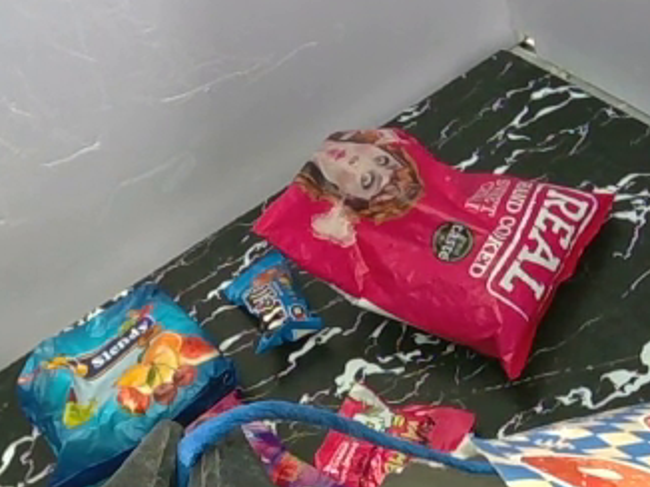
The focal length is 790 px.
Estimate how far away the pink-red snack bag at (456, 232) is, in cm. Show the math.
Actual size ≈ 21.4 cm
Endpoints: (312, 159), (556, 284)
Size in pixels = √((556 − 312)² + (284 − 159)²) = 274 px
Distance = focal length × actual size / size in pixels = 790 × 21.4 / 274 = 61.7 cm
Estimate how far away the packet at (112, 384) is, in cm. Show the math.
Actual size ≈ 16.0 cm
Endpoints: (42, 431), (198, 327)
Size in pixels = √((198 − 42)² + (431 − 327)²) = 187 px
Distance = focal length × actual size / size in pixels = 790 × 16.0 / 187 = 67.6 cm
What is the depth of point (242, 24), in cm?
73.0
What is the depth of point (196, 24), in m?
0.71
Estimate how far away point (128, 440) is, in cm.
63.2
